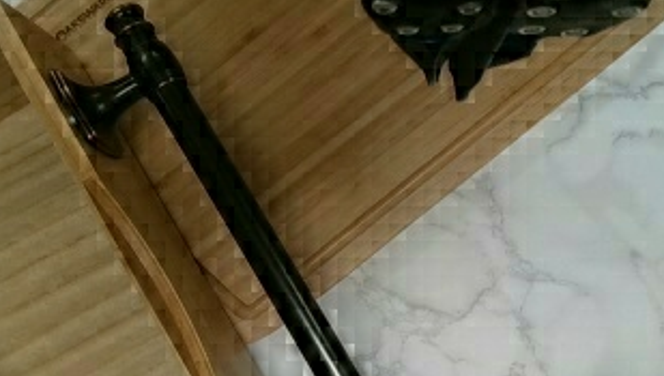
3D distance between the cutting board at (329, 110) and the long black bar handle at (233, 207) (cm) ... 12
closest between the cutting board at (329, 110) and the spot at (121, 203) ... spot at (121, 203)
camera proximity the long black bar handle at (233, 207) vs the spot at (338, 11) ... long black bar handle at (233, 207)
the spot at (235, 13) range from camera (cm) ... 46
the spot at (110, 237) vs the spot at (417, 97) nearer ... spot at (110, 237)
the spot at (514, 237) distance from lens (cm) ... 44
